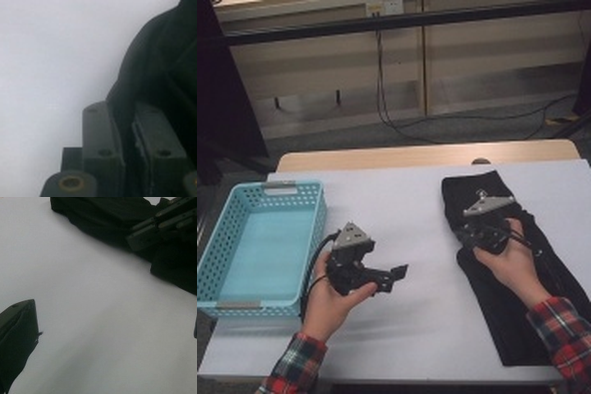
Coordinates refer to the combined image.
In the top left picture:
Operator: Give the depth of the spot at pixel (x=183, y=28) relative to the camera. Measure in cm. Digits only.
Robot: 14.8
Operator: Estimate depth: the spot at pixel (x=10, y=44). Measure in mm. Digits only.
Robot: 153
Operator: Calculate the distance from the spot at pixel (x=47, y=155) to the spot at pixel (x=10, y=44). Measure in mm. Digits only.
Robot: 58
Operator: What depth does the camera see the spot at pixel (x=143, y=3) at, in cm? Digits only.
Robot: 16.8
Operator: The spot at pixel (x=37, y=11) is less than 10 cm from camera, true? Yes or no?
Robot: No
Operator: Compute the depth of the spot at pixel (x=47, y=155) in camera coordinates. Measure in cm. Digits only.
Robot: 12.5
